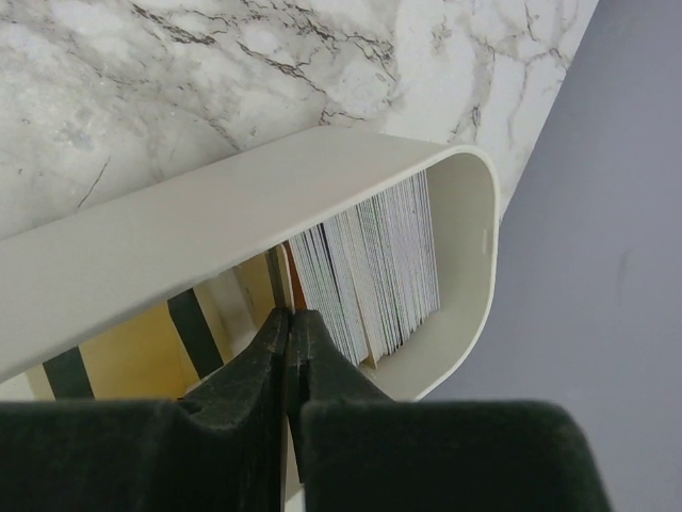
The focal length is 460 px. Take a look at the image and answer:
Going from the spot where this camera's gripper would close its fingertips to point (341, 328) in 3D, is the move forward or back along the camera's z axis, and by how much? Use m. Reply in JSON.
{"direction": "forward", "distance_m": 0.034}

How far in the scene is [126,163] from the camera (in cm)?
16.2

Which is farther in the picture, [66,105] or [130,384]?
[130,384]

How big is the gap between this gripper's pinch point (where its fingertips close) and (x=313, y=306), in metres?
0.021

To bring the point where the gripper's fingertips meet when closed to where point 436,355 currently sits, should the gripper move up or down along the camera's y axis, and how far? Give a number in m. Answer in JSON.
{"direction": "down", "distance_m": 0.026}

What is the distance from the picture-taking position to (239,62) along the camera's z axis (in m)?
0.179

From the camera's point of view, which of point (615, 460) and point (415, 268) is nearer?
point (415, 268)

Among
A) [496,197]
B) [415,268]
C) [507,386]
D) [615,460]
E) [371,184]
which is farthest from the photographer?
[507,386]

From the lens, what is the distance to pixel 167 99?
0.541 ft

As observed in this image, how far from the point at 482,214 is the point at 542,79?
0.648 feet

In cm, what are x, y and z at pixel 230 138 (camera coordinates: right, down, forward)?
(-4.5, -4.8, 18.7)

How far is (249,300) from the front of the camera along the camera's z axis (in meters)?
0.207

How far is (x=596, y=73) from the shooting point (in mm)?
367

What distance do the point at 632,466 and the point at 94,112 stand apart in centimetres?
35.5

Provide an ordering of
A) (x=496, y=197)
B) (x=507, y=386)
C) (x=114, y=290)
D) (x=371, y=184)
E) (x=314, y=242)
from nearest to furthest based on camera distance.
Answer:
(x=114, y=290) < (x=371, y=184) < (x=314, y=242) < (x=496, y=197) < (x=507, y=386)

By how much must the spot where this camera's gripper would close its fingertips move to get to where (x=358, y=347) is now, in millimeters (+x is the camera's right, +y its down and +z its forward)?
(22, 19, 46)

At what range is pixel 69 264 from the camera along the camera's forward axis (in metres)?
0.121

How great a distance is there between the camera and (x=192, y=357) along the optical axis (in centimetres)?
19.9

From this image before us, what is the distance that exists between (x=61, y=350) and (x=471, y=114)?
0.264m

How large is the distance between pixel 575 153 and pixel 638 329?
138 mm

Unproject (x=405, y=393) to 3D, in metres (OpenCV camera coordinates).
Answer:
(0.027, 0.058, 0.197)

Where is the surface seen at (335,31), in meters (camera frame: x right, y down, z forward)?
(-0.003, -0.099, 0.204)

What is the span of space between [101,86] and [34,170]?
3.5 cm

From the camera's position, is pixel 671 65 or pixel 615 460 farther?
pixel 671 65

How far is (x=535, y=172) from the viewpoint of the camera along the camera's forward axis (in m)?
0.381

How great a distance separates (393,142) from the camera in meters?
0.174

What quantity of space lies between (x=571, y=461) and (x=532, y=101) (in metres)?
0.346
